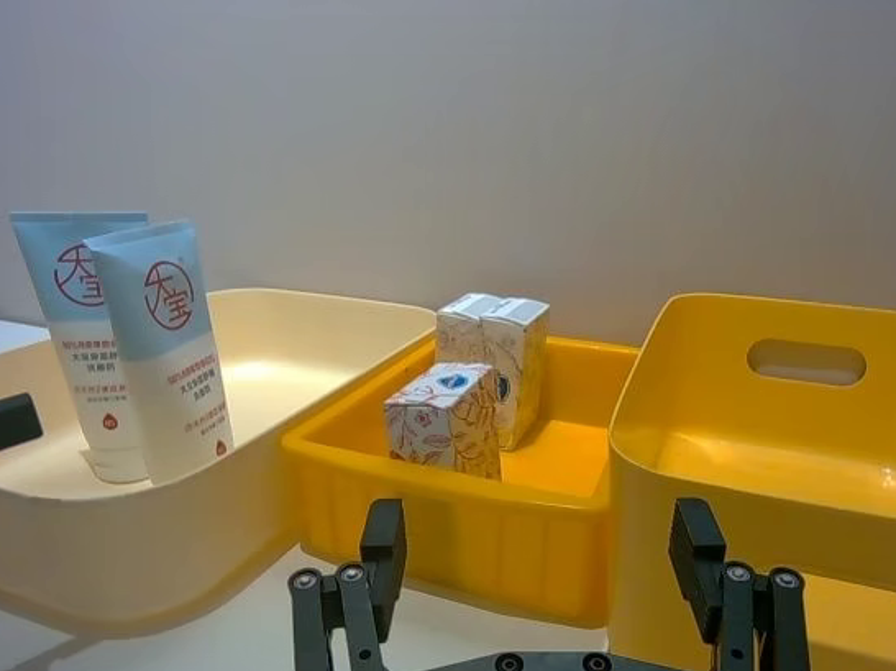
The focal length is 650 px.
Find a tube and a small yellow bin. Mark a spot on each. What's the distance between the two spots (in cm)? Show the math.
Tube: pixel (148, 269), depth ≈ 33.6 cm
Small yellow bin: pixel (521, 542), depth ≈ 31.0 cm
Gap across the image ≈ 23.8 cm
Depth gap = 33.6 - 31.0 = 2.6 cm
Straight-line distance = √(gap across the image² + depth gap²) = √(23.8² + 2.6²) = 23.9 cm
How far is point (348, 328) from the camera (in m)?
0.601
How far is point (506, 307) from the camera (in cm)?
47.7
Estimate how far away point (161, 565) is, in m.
0.301
